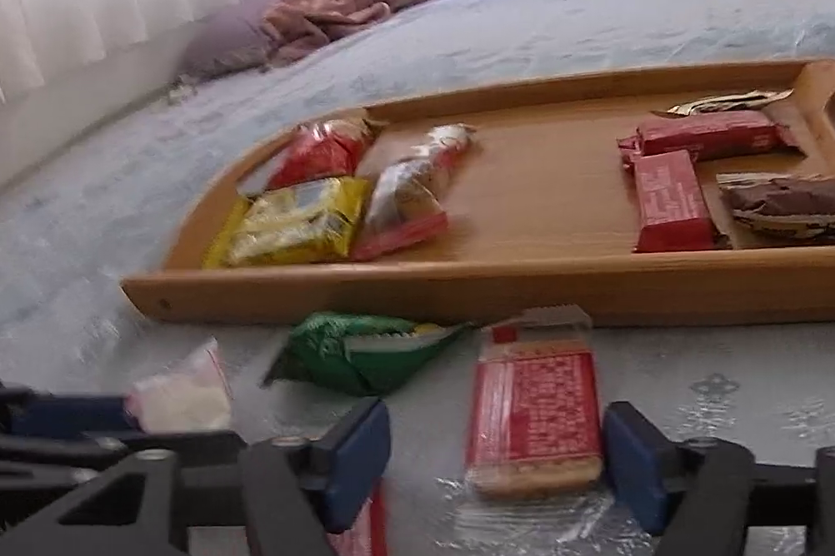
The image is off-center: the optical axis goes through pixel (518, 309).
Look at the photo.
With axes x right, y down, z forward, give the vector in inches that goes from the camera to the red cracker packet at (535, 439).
(0.3, 1.7, 6.0)
